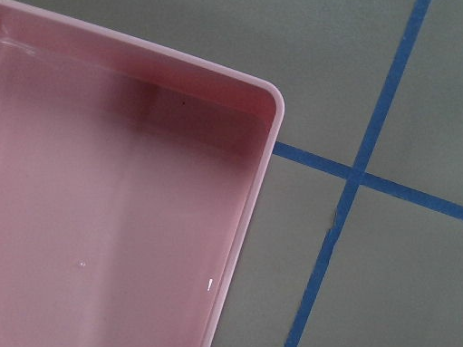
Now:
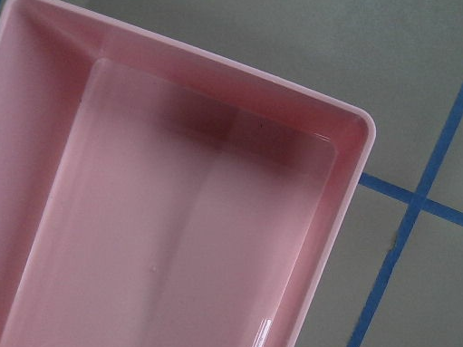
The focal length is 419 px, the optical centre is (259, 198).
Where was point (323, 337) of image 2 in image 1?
[265, 324]
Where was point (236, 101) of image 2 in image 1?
[153, 78]
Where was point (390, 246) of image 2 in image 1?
[330, 225]
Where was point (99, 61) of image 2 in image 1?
[1, 41]
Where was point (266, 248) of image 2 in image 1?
[199, 235]
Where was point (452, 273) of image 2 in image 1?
[395, 249]
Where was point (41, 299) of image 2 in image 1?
out of view
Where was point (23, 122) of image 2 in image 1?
out of view
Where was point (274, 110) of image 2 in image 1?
[191, 85]
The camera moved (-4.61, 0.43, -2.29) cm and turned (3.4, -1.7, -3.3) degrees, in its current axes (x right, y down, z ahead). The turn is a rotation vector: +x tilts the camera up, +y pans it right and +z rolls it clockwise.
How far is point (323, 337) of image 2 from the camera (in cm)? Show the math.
Same point in image 1: (265, 324)
Lens distortion: small
Corrected for the turn = (265, 324) rotated by (-3.4, 1.7, 3.3) degrees = (270, 352)
Parallax in x = 270 − 323 = -53 px
Pixels from centre = 270 − 259 = 11 px
Depth = (focal length × move right − pixels from centre × move ahead) / parallax = (419 × (-4.61) − 11 × (-2.29)) / (-53) = (-1931.59 − (-25.19)) / (-53) = -1906.4 / (-53) = 36.0 cm
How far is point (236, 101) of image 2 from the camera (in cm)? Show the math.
Same point in image 1: (153, 78)
Lens distortion: small
Corrected for the turn = (153, 78) rotated by (-3.4, 1.7, 3.3) degrees = (174, 100)
Parallax in x = 174 − 236 = -62 px
Pixels from centre = 174 − 259 = -85 px
Depth = (focal length × move right − pixels from centre × move ahead) / parallax = (419 × (-4.61) − (-85) × (-2.29)) / (-62) = (-1931.59 − 194.65) / (-62) = -2126.24 / (-62) = 34.3 cm
